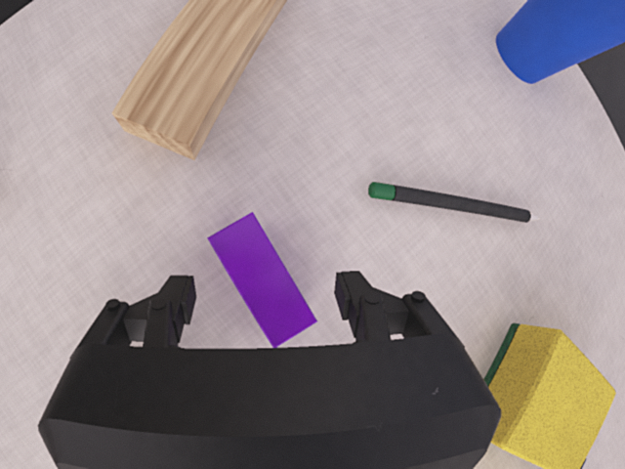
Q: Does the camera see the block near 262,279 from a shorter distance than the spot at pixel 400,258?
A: yes
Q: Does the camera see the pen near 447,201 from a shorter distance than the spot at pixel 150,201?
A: no
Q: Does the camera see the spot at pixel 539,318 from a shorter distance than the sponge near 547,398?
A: no
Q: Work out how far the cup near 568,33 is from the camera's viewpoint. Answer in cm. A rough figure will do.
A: 14
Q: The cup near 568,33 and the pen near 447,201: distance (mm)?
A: 133
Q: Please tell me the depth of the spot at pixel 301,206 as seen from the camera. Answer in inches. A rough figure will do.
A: 6
